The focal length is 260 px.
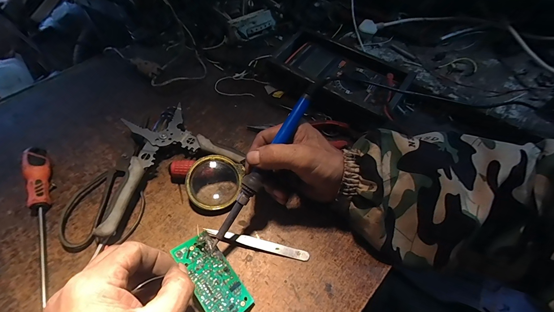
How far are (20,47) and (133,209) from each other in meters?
2.089

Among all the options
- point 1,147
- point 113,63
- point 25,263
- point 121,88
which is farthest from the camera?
point 113,63

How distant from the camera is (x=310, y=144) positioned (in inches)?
10.52

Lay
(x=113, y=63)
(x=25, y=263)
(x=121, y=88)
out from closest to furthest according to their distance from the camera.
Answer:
1. (x=25, y=263)
2. (x=121, y=88)
3. (x=113, y=63)

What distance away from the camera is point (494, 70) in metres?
0.428

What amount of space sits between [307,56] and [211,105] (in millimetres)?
183

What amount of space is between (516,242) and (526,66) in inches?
12.85

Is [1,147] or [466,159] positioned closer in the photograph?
[466,159]

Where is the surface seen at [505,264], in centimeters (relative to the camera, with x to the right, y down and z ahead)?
(26.1, 12.3, 29.5)

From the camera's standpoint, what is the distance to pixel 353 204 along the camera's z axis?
0.896 ft

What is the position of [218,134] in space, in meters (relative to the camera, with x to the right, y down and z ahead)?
(-0.091, -0.033, 0.398)

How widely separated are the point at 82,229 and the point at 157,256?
0.154m

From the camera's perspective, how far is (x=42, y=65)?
1.759 meters

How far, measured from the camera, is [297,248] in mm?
293

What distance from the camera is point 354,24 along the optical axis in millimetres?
508

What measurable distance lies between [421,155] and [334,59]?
0.228m

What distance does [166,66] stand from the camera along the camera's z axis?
493 mm

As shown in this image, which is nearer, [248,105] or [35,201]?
[35,201]

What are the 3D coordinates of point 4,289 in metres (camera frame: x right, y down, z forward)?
(-0.284, 0.138, 0.269)

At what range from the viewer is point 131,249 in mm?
203

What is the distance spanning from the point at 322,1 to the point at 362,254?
569 mm

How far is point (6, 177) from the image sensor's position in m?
0.349

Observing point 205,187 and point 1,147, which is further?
point 1,147
